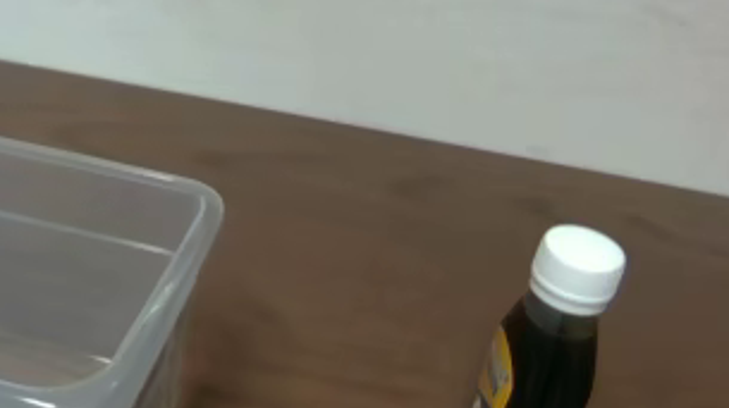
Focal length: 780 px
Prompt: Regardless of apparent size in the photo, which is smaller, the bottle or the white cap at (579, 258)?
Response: The white cap

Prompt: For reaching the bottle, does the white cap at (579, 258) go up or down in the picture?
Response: Down

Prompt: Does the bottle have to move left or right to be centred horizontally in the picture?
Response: Left

